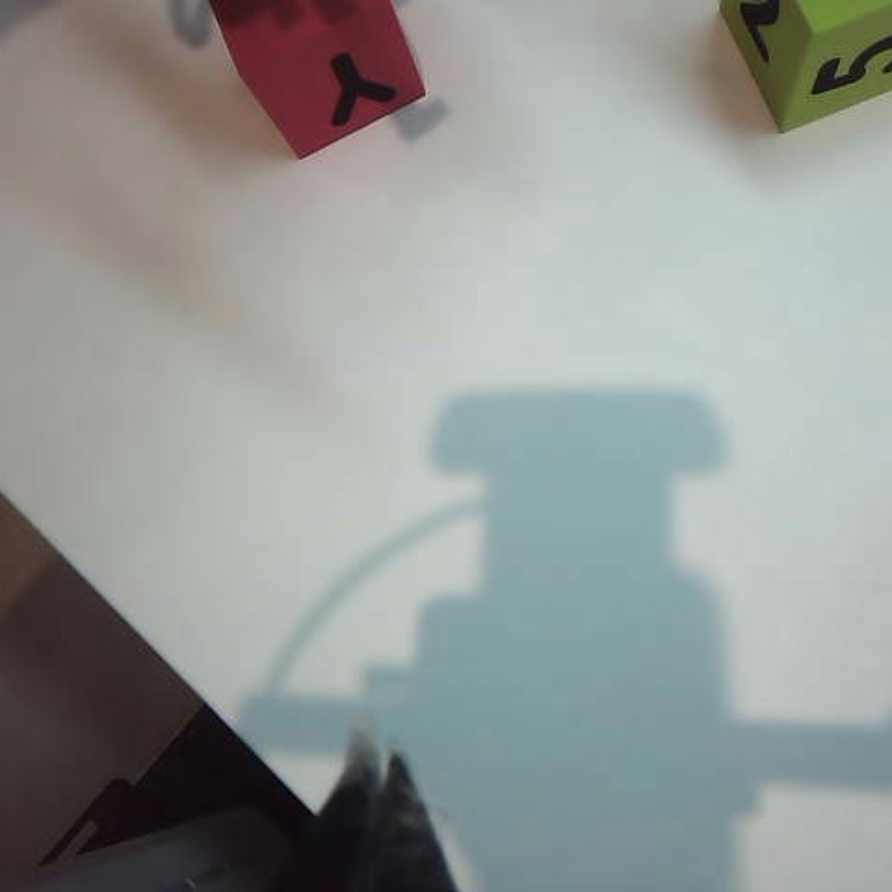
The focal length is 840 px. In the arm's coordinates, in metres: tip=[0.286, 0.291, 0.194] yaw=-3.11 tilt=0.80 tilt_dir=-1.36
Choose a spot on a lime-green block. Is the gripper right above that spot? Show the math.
Lime-green block: pixel (822, 56)
Going straight down, the gripper lands at: (530, 694)
Error right in the picture: about 0.085 m
Error up in the picture: about 0.173 m
Picture right, in the arm's axes = (cos(yaw), sin(yaw)) = (cos(-3.11), sin(-3.11)) = (-1.000, -0.032)
Picture up, in the arm's axes = (-sin(yaw), cos(yaw)) = (0.032, -1.000)
Move = error right * picture right + error up * picture up = 0.085 * (-1.000, -0.032) + 0.173 * (0.032, -1.000) = (-0.079, -0.176) m
Target = tip + move = (0.286, 0.291) + (-0.079, -0.176) = (0.207, 0.115) m
Length of the move = sqrt((-0.079)^2 + (-0.176)^2) = 0.193 m
Lined up (within 0.02 m)? 0.193 >= 0.02, so no
